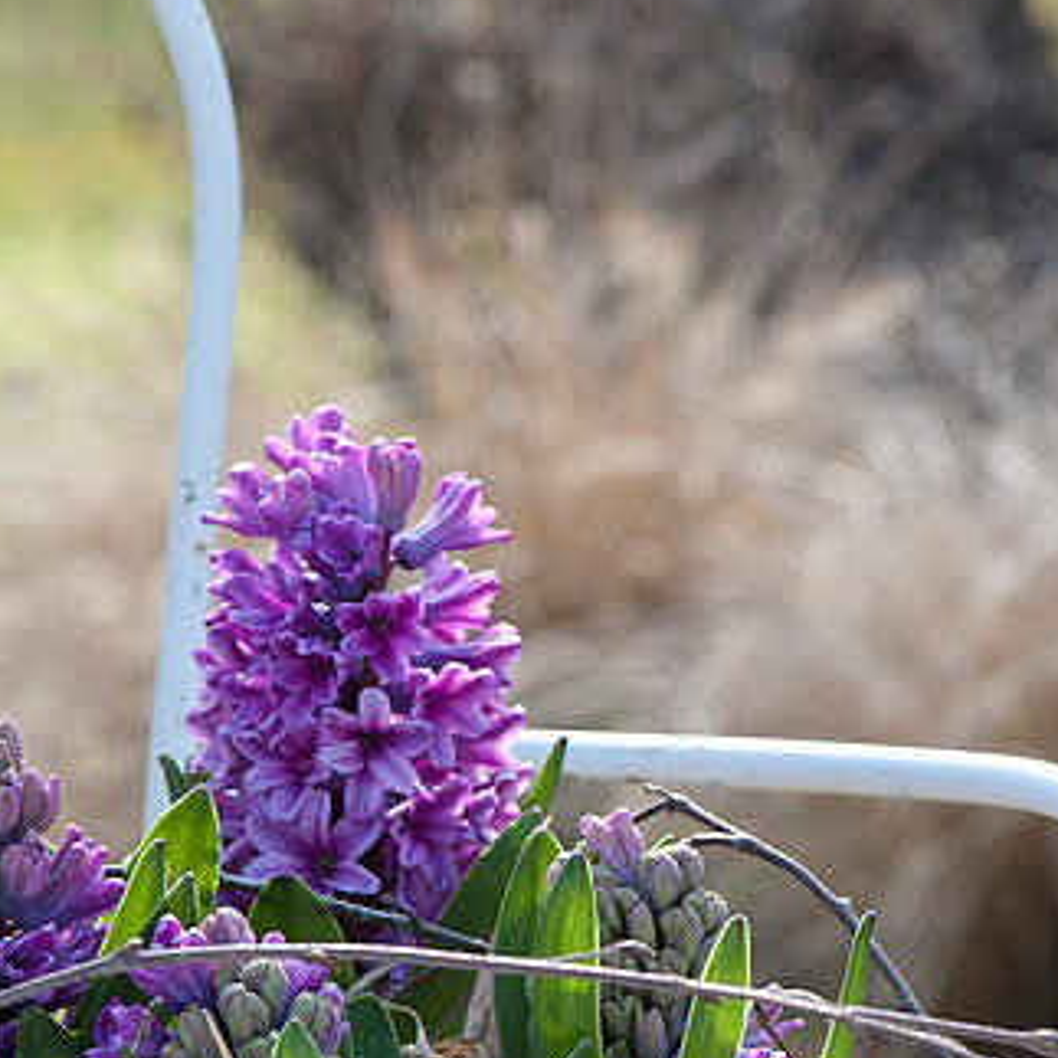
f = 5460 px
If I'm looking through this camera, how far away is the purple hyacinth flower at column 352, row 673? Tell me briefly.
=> Maybe 1.25 m.
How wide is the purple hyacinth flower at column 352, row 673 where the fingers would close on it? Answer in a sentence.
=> It's about 0.07 m across.
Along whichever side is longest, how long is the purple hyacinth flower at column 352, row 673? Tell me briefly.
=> Approximately 0.11 m.
